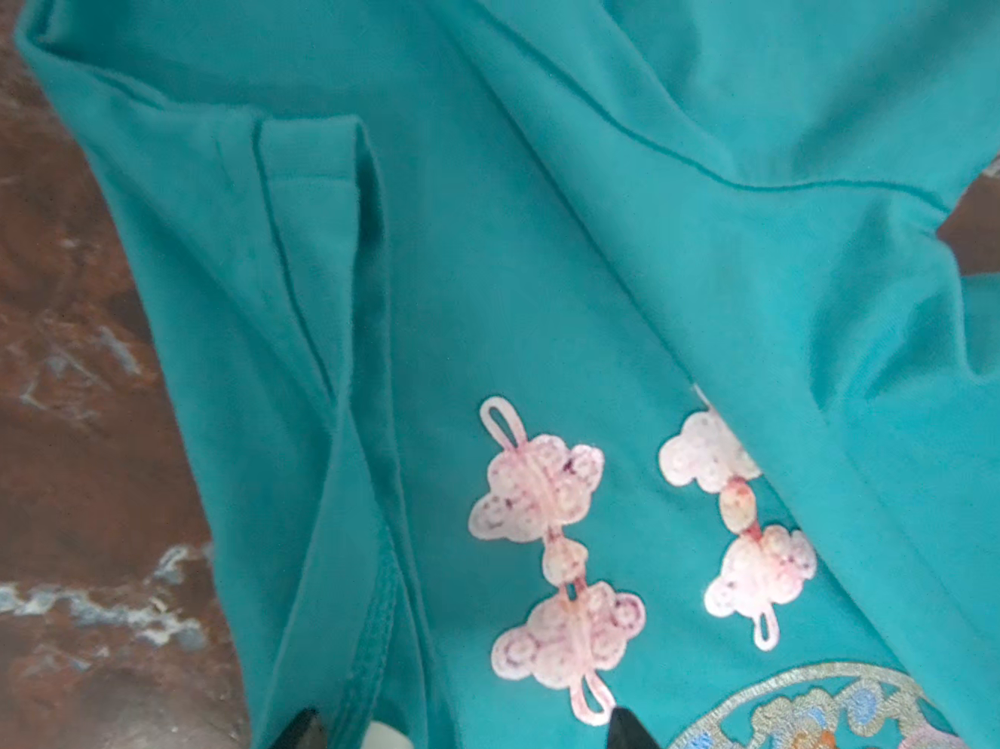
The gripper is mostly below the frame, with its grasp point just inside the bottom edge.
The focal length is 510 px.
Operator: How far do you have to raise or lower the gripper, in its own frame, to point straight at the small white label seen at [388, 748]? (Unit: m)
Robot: To bring the jaws onto the small white label seen at [388, 748] vertically in the wrist view, the gripper should travel 0.009 m down.
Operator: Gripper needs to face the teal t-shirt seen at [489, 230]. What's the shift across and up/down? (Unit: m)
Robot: The end effector points straight at the teal t-shirt seen at [489, 230] after shifting 0.007 m to the right and 0.078 m up.
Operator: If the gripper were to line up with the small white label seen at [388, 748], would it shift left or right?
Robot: For alignment with the small white label seen at [388, 748], the direction of travel is left.
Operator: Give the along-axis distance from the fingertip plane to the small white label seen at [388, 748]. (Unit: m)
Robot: Looking down the gripper's axis, the fingertips are behind the small white label seen at [388, 748] by 0.005 m.
